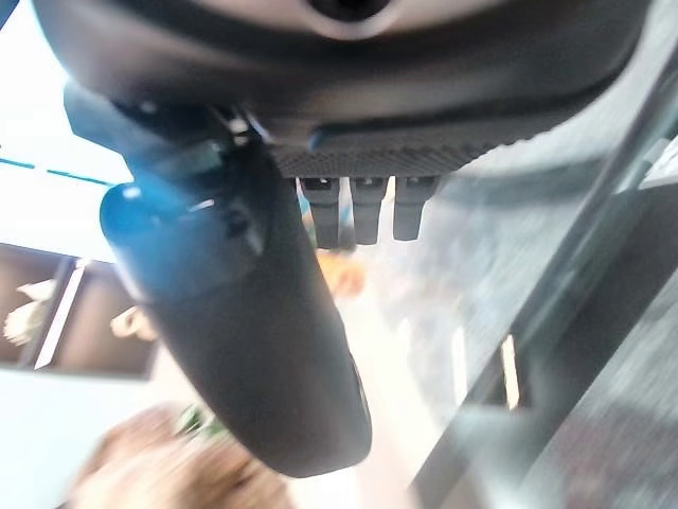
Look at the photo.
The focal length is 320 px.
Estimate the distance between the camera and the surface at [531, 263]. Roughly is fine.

About 26 centimetres.

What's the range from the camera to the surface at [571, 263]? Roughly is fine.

Approximately 22 centimetres.

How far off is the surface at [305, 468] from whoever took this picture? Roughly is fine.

10 centimetres from the camera.

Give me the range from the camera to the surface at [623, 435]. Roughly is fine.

Depth: 17 centimetres.

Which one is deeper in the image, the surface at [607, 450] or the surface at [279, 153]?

It's the surface at [607, 450].

